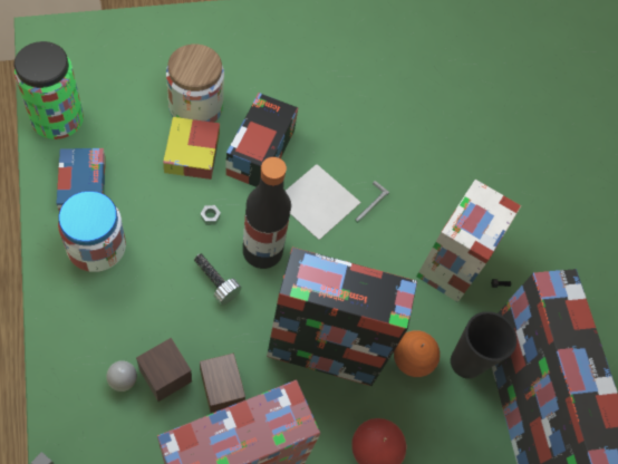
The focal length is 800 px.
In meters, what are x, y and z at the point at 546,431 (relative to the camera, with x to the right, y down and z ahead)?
(0.283, 0.238, 0.976)

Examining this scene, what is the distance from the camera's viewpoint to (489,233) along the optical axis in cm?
105.7

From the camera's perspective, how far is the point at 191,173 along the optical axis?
120.5cm

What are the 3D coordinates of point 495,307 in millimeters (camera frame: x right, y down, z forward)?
(269, 109, 1171)

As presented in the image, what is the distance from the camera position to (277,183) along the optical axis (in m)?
0.97

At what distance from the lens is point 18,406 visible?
6.020 ft

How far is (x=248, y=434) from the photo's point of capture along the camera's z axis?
0.83 metres

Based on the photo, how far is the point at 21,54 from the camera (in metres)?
1.11

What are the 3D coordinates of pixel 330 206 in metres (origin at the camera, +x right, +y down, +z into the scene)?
(0.033, -0.038, 1.215)

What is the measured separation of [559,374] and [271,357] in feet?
1.23

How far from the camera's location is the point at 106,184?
119.3 cm

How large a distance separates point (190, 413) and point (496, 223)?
0.47m

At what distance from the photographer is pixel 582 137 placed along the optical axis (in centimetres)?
132.8

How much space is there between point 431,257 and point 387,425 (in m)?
0.24

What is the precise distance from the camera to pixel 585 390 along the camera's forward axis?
911 millimetres
